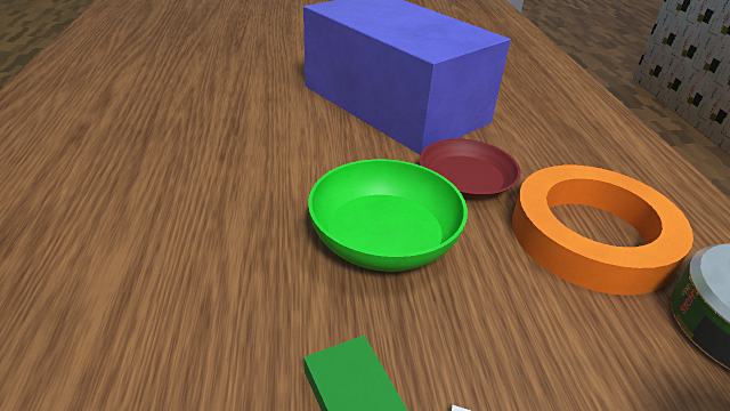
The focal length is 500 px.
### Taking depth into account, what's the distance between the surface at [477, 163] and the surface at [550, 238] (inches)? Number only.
4.7

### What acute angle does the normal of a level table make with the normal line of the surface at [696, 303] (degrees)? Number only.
90

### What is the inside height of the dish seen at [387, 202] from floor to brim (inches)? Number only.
0.9

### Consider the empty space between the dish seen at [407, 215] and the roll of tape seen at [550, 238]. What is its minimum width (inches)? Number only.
1.6

